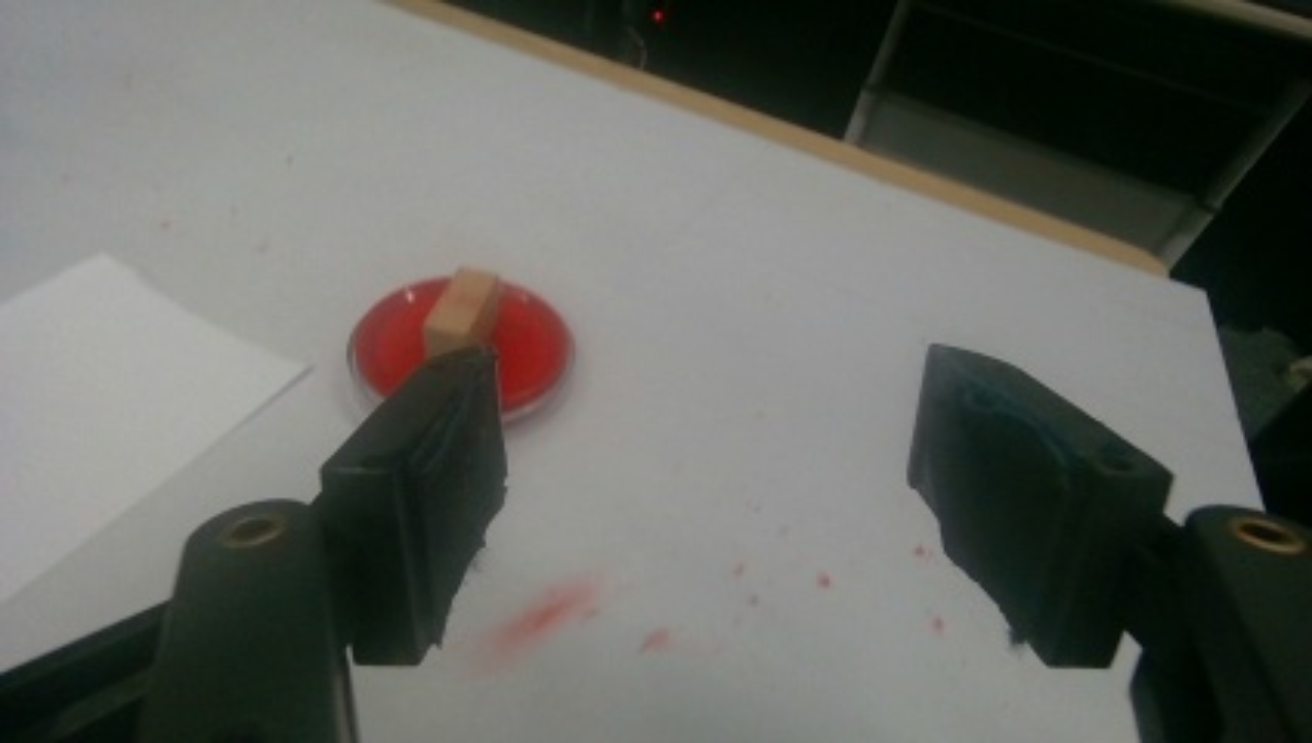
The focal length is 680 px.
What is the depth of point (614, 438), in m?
0.243
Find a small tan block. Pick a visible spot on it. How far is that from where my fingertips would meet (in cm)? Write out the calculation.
Where the fingertips would meet: pixel (708, 410), depth ≈ 11.2 cm
Small tan block: pixel (462, 317), depth ≈ 22.8 cm
Ahead = object depth − fingertip depth = 22.8 − 11.2 = 11.6 cm
Right of the fingertips ≈ -7.4 cm
Down from the fingertips ≈ -2.5 cm
Straight-line distance = √(ahead² + right² + down²) = √(11.6² + (-7.4)² + (-2.5)²) = 14.0 cm
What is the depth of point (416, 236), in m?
0.314
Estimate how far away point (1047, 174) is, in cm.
150.5
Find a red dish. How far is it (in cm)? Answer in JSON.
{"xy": [530, 335], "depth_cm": 25.3}
